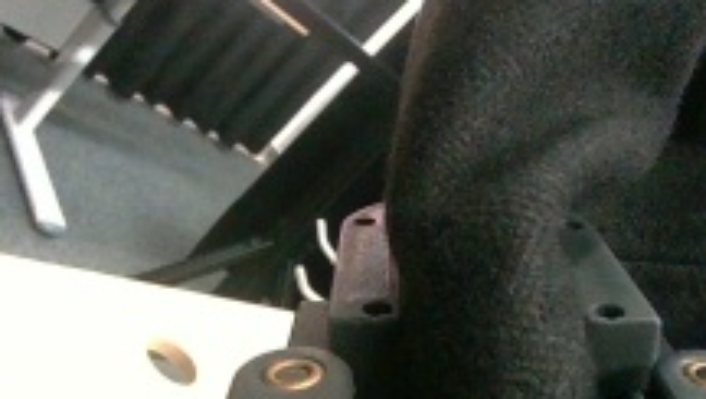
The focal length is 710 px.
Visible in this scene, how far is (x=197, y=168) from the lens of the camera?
2.49m

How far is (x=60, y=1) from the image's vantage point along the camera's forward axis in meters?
1.76

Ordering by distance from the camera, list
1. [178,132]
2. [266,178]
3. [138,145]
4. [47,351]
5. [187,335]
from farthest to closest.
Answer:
[178,132], [138,145], [266,178], [187,335], [47,351]

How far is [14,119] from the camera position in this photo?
72.01 inches

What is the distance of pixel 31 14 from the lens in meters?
1.75

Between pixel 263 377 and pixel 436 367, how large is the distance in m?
0.02

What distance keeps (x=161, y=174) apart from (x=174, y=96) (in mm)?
426

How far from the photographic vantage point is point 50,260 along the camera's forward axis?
155.5 centimetres

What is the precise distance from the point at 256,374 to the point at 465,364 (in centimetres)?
2.2

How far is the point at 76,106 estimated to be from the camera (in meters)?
2.21

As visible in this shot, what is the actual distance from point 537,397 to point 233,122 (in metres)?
2.71

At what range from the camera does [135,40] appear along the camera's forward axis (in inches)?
93.46

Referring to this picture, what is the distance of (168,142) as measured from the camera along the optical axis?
8.154 ft

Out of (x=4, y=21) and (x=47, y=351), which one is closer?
(x=47, y=351)

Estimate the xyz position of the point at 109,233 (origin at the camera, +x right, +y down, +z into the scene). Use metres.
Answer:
(-0.600, 0.087, 1.792)

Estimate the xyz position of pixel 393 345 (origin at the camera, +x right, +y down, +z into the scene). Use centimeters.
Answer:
(0.5, 1.7, 8.3)

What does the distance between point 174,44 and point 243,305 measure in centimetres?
187.3

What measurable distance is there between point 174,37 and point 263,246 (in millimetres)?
1071

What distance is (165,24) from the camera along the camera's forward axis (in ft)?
7.78

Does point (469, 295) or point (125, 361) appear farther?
point (125, 361)

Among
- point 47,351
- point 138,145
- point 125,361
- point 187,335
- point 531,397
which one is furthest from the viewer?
point 138,145

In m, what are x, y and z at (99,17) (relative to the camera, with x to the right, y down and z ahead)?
(-0.601, -0.430, 1.757)

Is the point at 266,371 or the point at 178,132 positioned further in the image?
the point at 178,132
